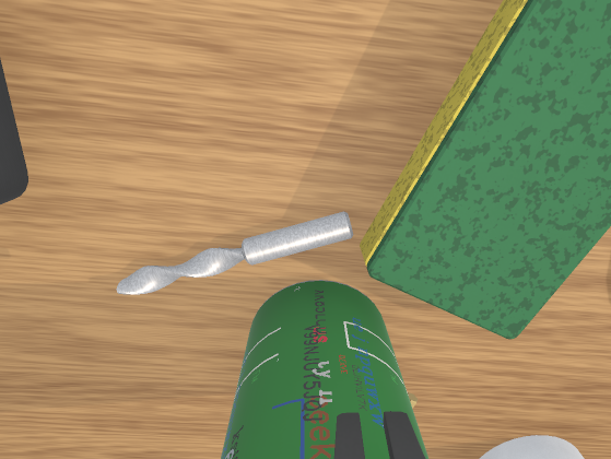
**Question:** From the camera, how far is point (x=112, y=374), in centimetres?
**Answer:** 19.5

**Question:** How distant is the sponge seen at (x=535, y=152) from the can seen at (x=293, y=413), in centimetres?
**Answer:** 11.4

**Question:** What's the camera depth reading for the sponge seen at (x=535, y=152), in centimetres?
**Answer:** 12.8

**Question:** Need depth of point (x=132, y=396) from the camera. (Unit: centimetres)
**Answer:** 20.0

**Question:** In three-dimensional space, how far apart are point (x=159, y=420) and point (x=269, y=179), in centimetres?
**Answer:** 14.7

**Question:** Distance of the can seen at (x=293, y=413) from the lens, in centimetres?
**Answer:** 10.2

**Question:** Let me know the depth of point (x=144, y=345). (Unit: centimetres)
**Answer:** 18.9

